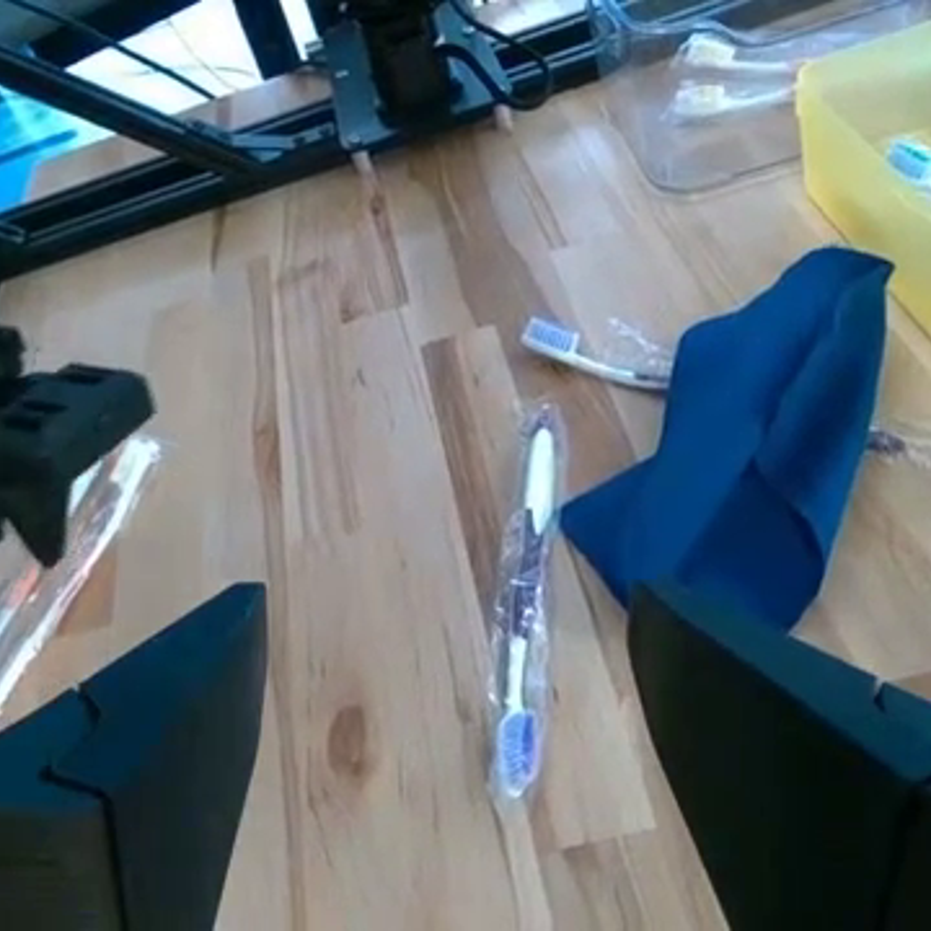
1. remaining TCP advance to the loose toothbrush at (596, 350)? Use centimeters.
34.1
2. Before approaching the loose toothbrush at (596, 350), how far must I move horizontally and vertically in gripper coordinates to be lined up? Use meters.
right 0.101, down 0.043
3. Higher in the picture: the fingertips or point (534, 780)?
the fingertips
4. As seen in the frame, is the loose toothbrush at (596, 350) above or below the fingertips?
above
